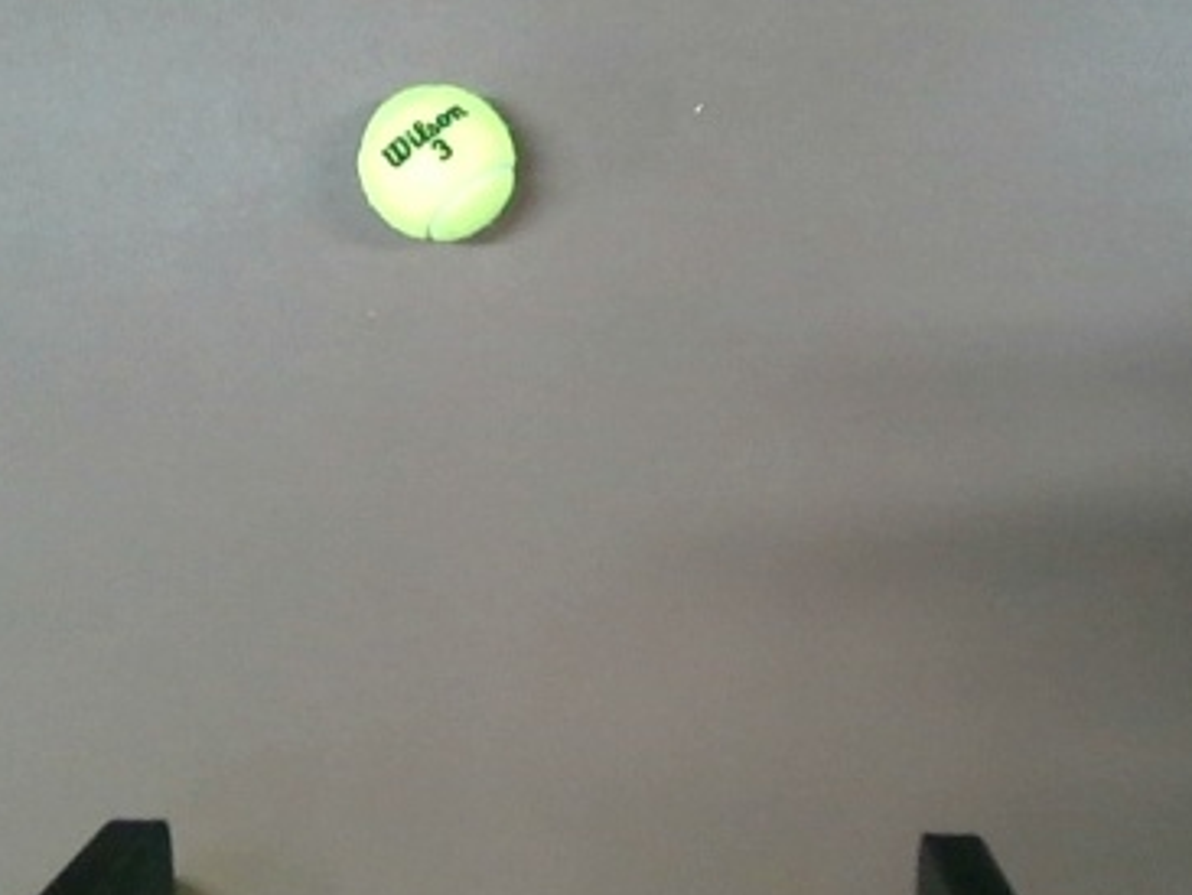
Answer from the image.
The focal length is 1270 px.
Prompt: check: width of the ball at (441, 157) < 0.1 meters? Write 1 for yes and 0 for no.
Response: 1

